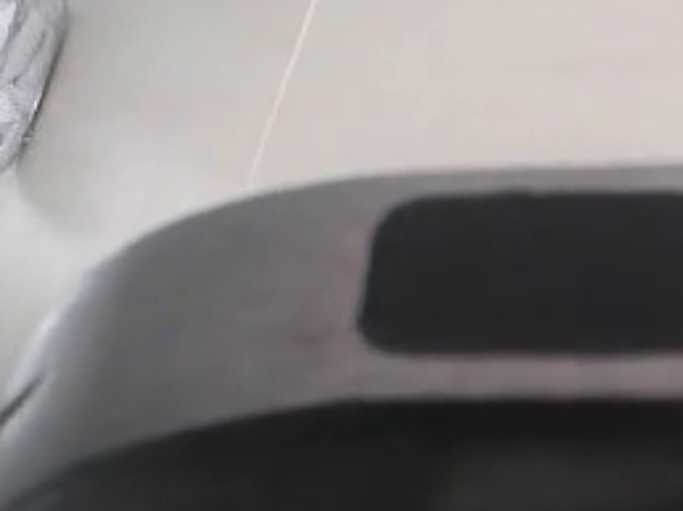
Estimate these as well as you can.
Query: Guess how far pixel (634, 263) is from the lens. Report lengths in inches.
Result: 3.0
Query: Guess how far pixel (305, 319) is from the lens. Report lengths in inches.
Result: 3.1
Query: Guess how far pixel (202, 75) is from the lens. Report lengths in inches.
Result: 40.9
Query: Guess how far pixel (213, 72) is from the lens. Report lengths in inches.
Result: 39.8
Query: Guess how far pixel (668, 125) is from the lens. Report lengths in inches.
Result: 17.9
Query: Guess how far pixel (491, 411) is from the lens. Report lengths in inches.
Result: 2.8
